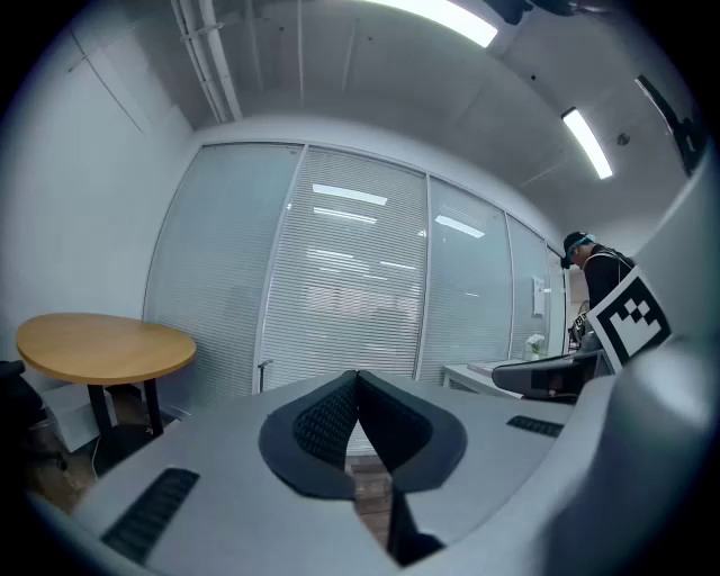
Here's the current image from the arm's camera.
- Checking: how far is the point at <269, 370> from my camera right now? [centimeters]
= 82.8
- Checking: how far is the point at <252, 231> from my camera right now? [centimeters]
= 89.4
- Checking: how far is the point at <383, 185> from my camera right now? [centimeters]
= 112.4
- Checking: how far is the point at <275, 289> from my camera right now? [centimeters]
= 89.1
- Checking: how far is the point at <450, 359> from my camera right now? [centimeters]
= 106.4
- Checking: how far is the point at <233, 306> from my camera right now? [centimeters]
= 82.7
